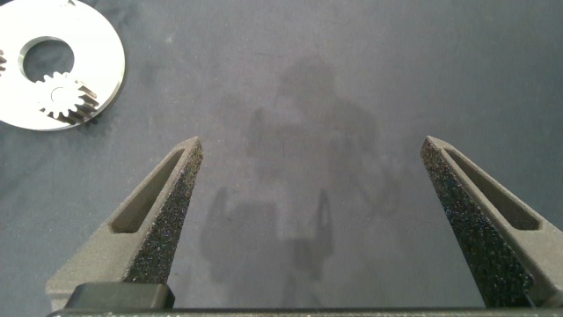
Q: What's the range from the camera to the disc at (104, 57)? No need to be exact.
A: It's roughly 28 centimeters from the lens.
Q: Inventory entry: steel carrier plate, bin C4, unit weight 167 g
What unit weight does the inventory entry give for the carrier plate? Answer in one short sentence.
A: The unit weight given is 167 g.
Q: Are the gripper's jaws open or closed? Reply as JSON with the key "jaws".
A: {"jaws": "open"}
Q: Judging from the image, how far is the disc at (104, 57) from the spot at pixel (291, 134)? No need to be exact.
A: Straight line: 20 centimeters.
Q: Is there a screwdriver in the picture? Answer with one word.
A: No
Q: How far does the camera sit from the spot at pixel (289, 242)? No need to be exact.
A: 28 centimeters or so.
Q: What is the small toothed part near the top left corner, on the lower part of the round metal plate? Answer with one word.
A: Gear
